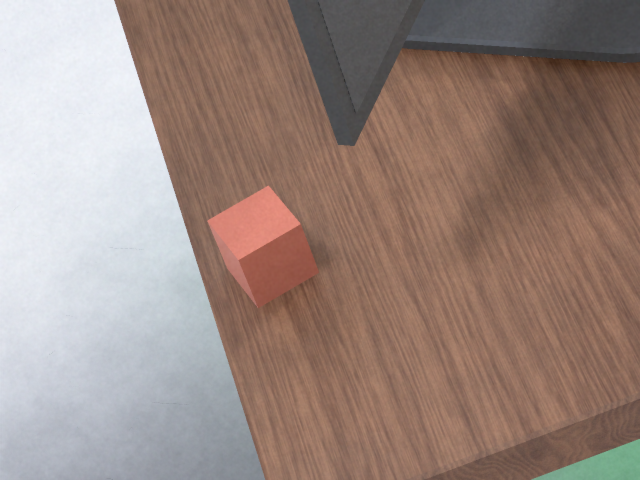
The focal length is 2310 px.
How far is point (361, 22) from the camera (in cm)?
100.2
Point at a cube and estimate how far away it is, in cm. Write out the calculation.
Position in the image: (263, 246)
Edges: (239, 203), (288, 289)
Span in the image = sqrt((288 - 239)^2 + (289 - 203)^2) = 99 px
Actual span ≈ 4.8 cm
Depth = focal length * actual span / span in the image = 2310 * 4.8 / 99 = 112.0 cm
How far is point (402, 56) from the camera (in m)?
1.210
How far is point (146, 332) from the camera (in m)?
2.368
